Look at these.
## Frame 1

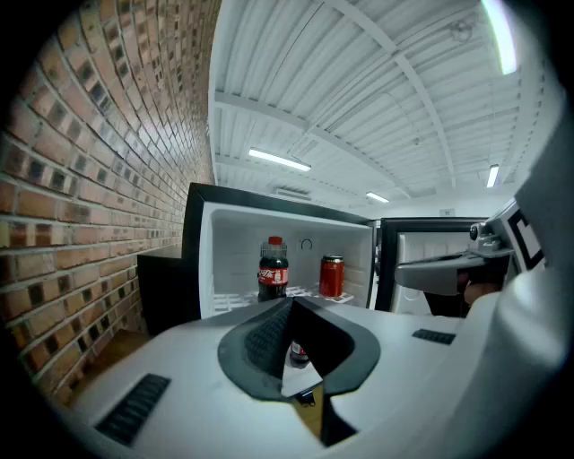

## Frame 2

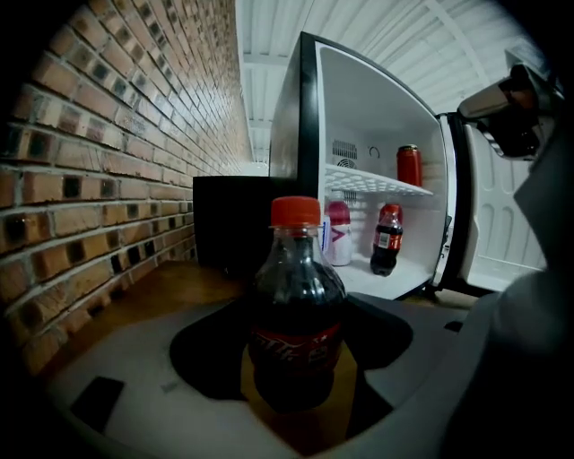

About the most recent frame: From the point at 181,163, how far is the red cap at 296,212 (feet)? 2.2 feet
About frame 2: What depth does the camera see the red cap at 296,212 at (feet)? 0.3 feet
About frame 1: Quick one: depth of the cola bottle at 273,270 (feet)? 0.8 feet
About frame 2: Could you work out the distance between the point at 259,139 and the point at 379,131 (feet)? 11.8 feet
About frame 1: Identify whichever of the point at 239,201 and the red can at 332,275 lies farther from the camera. the red can at 332,275
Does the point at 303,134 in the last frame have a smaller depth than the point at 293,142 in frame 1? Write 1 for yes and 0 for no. 1
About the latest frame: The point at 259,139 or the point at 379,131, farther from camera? the point at 259,139
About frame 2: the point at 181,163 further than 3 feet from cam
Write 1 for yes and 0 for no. 0
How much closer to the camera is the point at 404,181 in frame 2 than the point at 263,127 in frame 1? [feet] 5.0 feet
